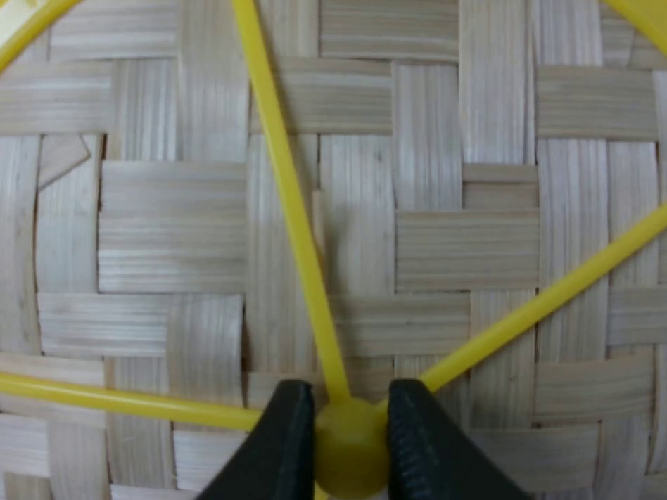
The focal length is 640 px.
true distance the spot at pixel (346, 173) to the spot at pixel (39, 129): 6.0 cm
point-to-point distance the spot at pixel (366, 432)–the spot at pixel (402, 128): 5.8 cm
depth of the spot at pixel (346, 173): 12.3 cm
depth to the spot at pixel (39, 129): 12.5 cm
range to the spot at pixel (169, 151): 12.2 cm
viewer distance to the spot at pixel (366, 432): 10.7 cm
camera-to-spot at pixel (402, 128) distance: 12.5 cm
